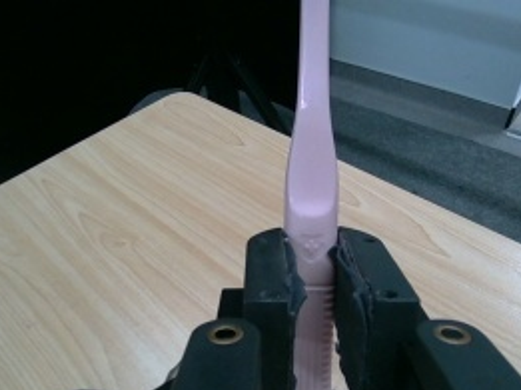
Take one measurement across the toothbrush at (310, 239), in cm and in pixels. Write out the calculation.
Physical size ~ 1.1 cm
Endpoints: (288, 239), (336, 240)
Size in the image = sqrt((336 - 288)**2 + (240 - 239)**2) = 48 px
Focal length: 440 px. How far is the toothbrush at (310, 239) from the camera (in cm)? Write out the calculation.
Distance from the camera = focal length * physical size / size in the image = 440 * 1.1 / 48 = 10.1 cm
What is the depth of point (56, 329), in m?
0.311
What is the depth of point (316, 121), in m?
0.103
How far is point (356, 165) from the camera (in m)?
1.335
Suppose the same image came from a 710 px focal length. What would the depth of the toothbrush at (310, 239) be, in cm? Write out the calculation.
Distance from the camera = focal length * physical size / size in the image = 710 * 1.1 / 48 = 16.3 cm
